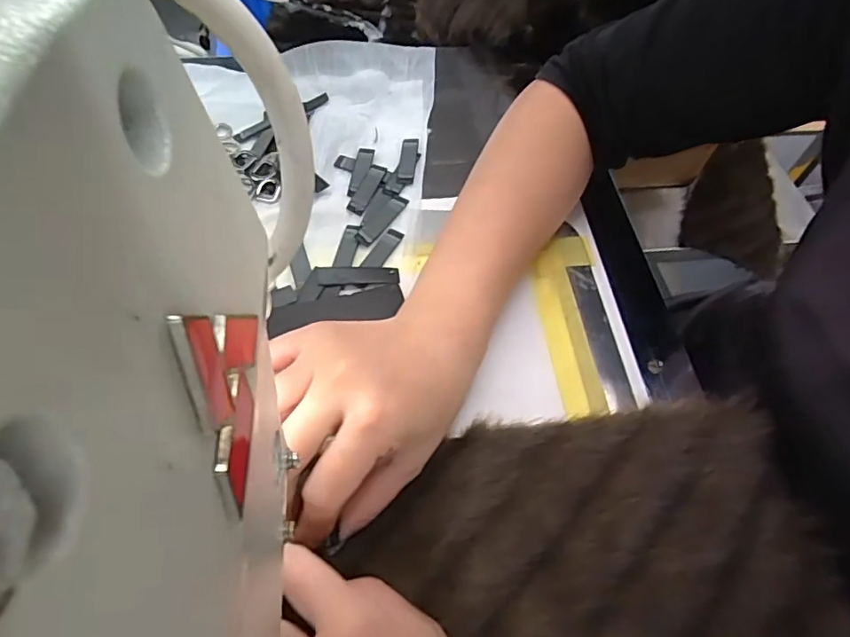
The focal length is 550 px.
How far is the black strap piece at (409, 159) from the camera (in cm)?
41.1
